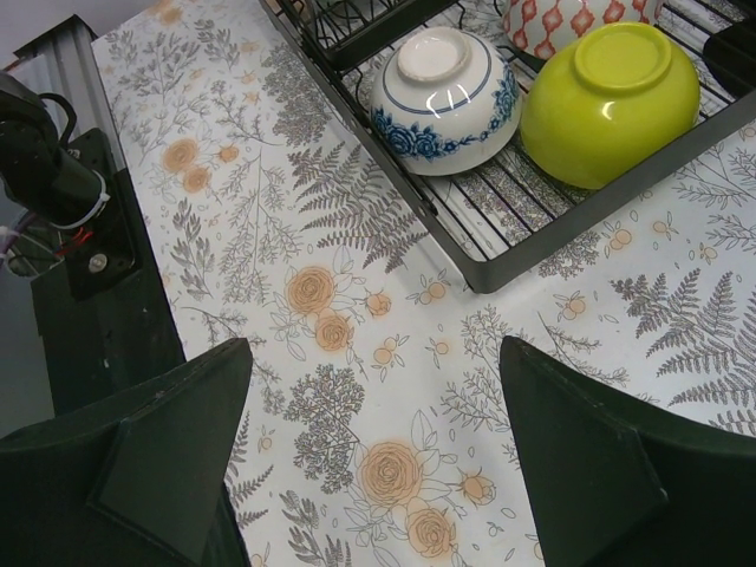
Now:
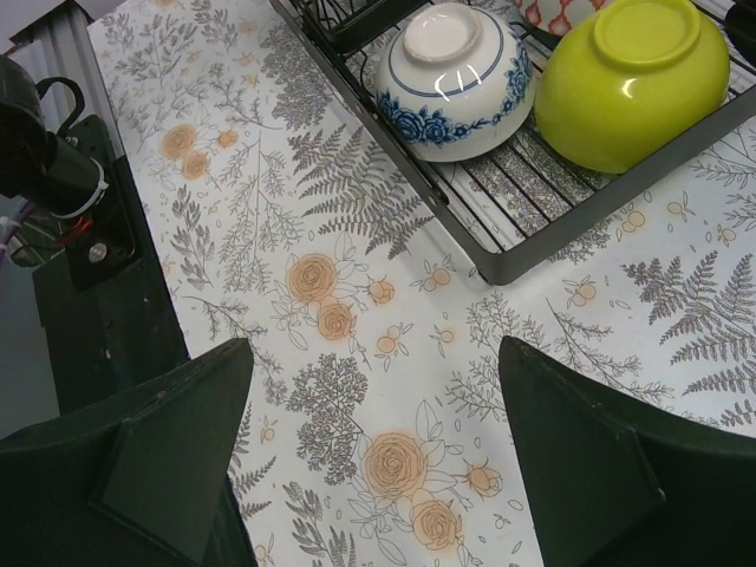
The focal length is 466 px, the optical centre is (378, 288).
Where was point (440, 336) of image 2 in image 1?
[435, 347]
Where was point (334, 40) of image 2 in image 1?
[332, 58]
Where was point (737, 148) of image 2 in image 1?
[717, 171]
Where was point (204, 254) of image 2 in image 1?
[204, 266]
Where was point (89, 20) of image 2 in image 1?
[93, 36]
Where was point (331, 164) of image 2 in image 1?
[330, 180]
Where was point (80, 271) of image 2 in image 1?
[80, 281]
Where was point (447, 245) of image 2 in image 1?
[442, 259]
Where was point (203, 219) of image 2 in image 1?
[204, 231]
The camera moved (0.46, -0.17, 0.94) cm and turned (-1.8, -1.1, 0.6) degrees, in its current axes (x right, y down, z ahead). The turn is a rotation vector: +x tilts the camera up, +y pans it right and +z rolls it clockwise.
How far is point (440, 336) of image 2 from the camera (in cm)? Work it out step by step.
Same point in image 1: (435, 347)
Lens distortion: small
With the camera's turn undone = (435, 347) rotated by (1.8, 1.1, -0.6) degrees = (444, 332)
Shift in x = 444 - 440 = 4 px, too small to triangulate
Estimated depth ~ 31.0 cm
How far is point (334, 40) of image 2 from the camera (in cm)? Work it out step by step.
Same point in image 1: (332, 58)
Lens distortion: small
With the camera's turn undone = (332, 58) rotated by (1.8, 1.1, -0.6) degrees = (338, 40)
Shift in x = 338 - 334 = 4 px, too small to triangulate
Estimated depth ~ 32.3 cm
